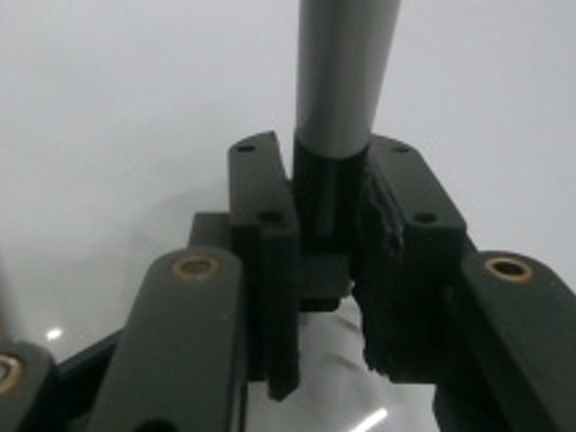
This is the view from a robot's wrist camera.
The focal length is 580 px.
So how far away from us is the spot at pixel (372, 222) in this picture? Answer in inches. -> Approximately 3.8 in.
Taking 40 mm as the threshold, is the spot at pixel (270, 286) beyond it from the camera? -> Yes
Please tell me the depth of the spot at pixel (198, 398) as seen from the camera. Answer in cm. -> I'd estimate 5.7 cm.
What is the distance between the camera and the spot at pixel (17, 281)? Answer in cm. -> The depth is 9.7 cm.
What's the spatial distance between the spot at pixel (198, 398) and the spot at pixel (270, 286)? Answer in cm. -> Straight line: 3.0 cm.
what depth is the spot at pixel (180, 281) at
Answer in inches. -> It's 3.0 in away.
